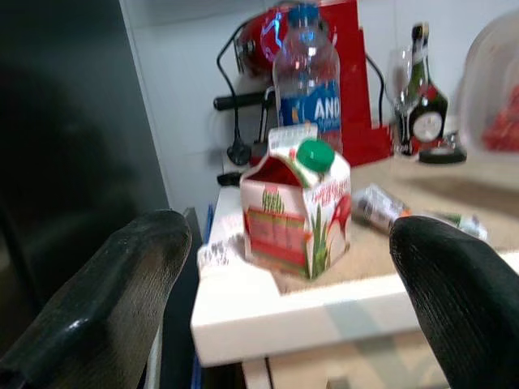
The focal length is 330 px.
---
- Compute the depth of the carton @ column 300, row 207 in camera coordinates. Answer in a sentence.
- The carton @ column 300, row 207 sits about 0.223 m away.
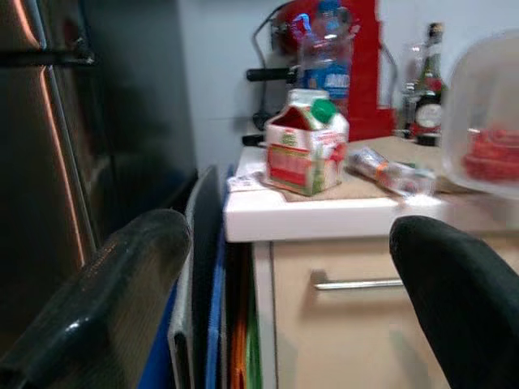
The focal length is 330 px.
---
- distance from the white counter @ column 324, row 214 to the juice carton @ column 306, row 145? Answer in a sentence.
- They're about 0.072 m apart.
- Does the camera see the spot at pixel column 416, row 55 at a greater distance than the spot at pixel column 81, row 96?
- Yes
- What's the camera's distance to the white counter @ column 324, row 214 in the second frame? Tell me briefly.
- Depth: 0.329 m.
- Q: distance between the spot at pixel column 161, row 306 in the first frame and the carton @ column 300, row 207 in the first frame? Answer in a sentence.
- It's about 0.149 m.
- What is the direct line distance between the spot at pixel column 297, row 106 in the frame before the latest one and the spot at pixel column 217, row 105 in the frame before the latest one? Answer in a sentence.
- I get 0.358 m.
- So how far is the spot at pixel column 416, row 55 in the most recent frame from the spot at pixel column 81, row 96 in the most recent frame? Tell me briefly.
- roughly 0.731 m
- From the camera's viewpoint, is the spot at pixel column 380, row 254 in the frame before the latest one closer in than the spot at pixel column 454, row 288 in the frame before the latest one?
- No
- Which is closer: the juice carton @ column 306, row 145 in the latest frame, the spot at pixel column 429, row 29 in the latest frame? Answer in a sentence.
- The juice carton @ column 306, row 145 in the latest frame is closer to the camera.
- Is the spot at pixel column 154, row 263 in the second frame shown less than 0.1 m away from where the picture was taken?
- Yes
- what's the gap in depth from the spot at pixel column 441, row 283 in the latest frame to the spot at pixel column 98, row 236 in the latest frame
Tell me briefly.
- Just about 0.250 m.
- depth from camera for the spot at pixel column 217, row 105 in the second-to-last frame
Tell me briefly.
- About 0.632 m.
